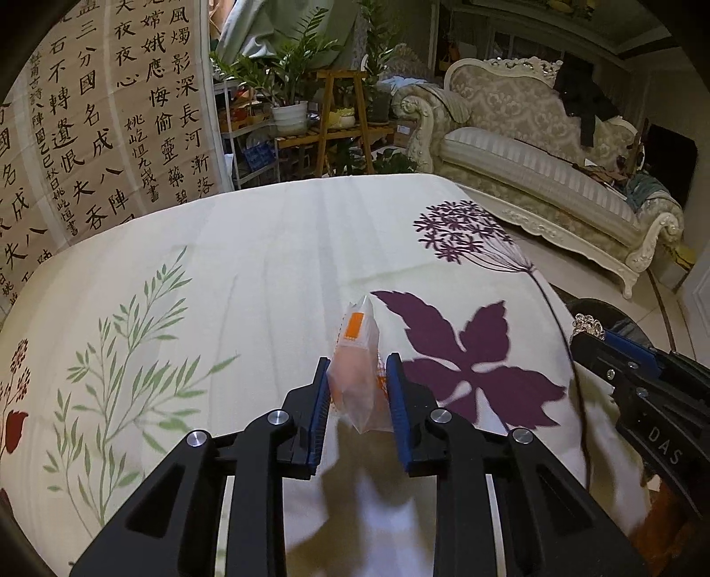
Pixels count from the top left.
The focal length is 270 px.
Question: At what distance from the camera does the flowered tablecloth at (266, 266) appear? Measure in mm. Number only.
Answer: 209

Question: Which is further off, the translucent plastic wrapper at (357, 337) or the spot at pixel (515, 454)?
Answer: translucent plastic wrapper at (357, 337)

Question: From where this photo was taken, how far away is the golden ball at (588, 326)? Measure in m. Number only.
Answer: 0.122

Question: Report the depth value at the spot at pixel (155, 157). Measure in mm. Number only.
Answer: 586

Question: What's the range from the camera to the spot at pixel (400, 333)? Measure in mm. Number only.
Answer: 169

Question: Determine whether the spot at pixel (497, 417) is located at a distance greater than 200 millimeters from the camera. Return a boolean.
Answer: false

